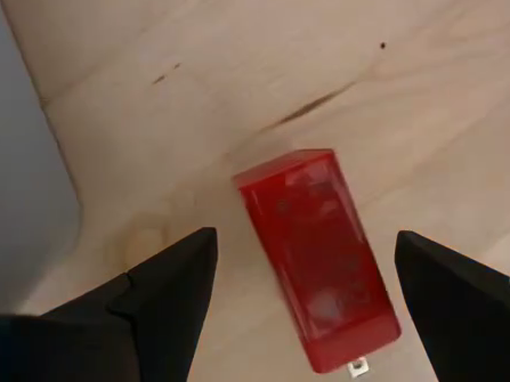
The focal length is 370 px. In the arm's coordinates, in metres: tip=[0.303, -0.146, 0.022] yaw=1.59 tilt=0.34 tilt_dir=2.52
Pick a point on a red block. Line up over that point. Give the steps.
Red block: pixel (315, 254)
Going straight down, the gripper lands at: (304, 244)
Offset right in the picture ≈ -0.001 m
Offset up in the picture ≈ 0.002 m
Picture right, in the arm's axes = (cos(yaw), sin(yaw)) = (cos(1.59), sin(1.59)) = (-0.019, 1.000)
Picture up, in the arm's axes = (-sin(yaw), cos(yaw)) = (-1.000, -0.019)
Move = offset right × picture right + offset up × picture up = -0.001 × (-0.019, 1.000) + 0.002 × (-1.000, -0.019) = (-0.002, -0.001) m
New position = tip + move = (0.303, -0.146) + (-0.002, -0.001) = (0.301, -0.147) m
Distance to move = √((-0.002)² + (-0.001)²) = 0.002 m
Already lined up (within 0.02 m)? 0.002 < 0.02, so yes
